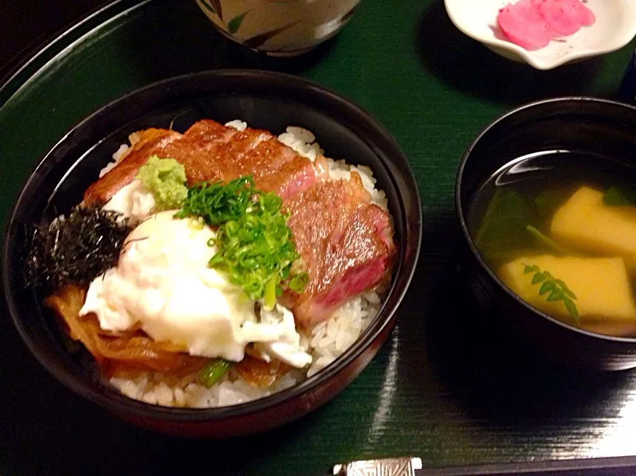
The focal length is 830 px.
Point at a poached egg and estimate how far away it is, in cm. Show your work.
Pixel: (188, 297)
Opposite edges: (118, 262), (311, 357)
Span in pixels = sqrt((311 - 118)**2 + (357 - 262)**2) = 215 px
Real span ~ 7.0 cm
Depth = focal length * real span / span in pixels = 830 * 7.0 / 215 = 27.0 cm
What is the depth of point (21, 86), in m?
0.37
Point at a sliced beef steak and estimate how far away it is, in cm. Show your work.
Pixel: (216, 161)
Opposite edges: (87, 189), (323, 158)
Span in pixels = sqrt((323 - 87)**2 + (189 - 158)**2) = 238 px
Real span ~ 9.1 cm
Depth = focal length * real span / span in pixels = 830 * 9.1 / 238 = 31.7 cm
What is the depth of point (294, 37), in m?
0.36
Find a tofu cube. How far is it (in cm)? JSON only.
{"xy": [618, 231], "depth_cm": 30.5}
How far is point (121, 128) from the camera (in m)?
0.32
